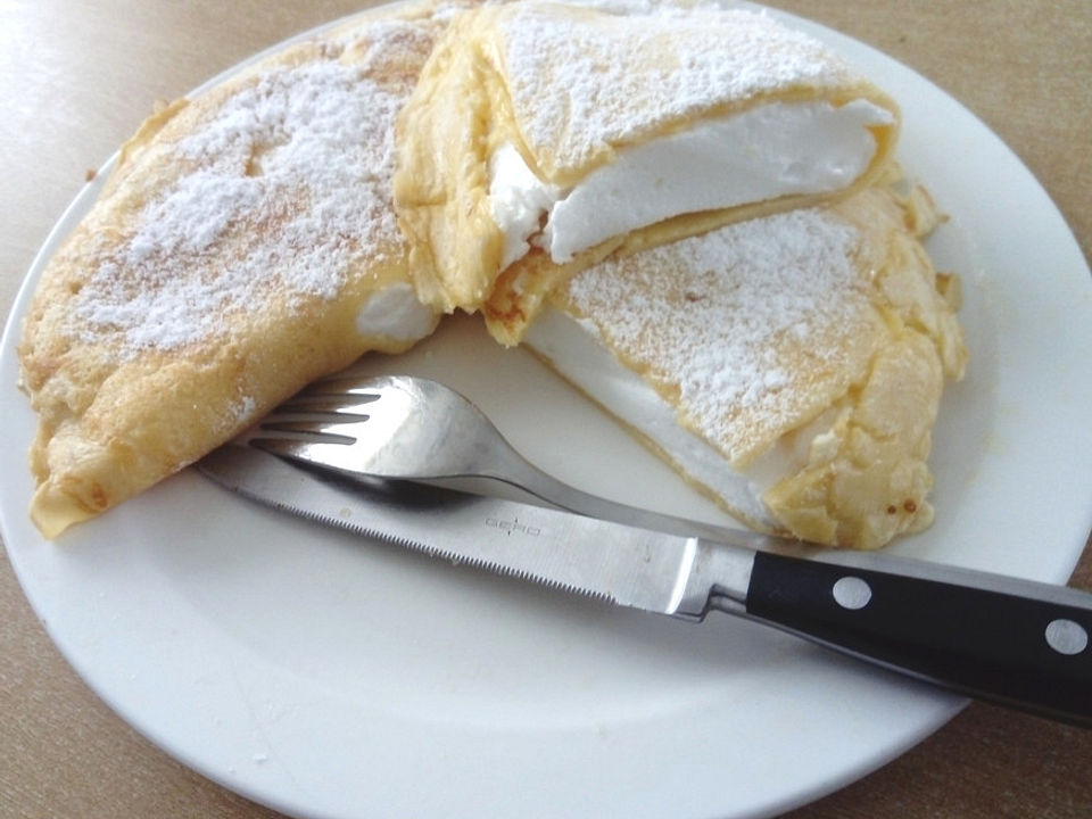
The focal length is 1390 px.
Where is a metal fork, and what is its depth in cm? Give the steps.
Location: (427, 444)
Endpoints: (280, 406), (737, 532)
Apparent span = √((737 - 280)² + (532 - 406)²) = 474 px
Real span ≈ 12.5 cm
Distance from the camera = focal length · real span / apparent span = 1390 · 12.5 / 474 = 36.7 cm
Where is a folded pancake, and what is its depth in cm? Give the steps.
Location: (778, 362)
Endpoints: (543, 314), (939, 396)
Apparent span = √((939 - 543)² + (396 - 314)²) = 404 px
Real span ≈ 10.3 cm
Distance from the camera = focal length · real span / apparent span = 1390 · 10.3 / 404 = 35.4 cm
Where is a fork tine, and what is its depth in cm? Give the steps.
Location: (308, 452)
Endpoints: (250, 441), (352, 458)
Apparent span = √((352 - 250)² + (458 - 441)²) = 103 px
Real span ≈ 2.7 cm
Distance from the camera = focal length · real span / apparent span = 1390 · 2.7 / 103 = 36.4 cm
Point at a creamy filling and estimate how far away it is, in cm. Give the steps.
Location: (687, 175)
Endpoints: (496, 220), (888, 121)
Apparent span = √((888 - 496)² + (220 - 121)²) = 404 px
Real span ≈ 10.7 cm
Distance from the camera = focal length · real span / apparent span = 1390 · 10.7 / 404 = 36.8 cm
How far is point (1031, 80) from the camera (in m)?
0.464
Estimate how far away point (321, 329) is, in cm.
37.6
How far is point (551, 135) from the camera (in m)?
0.356
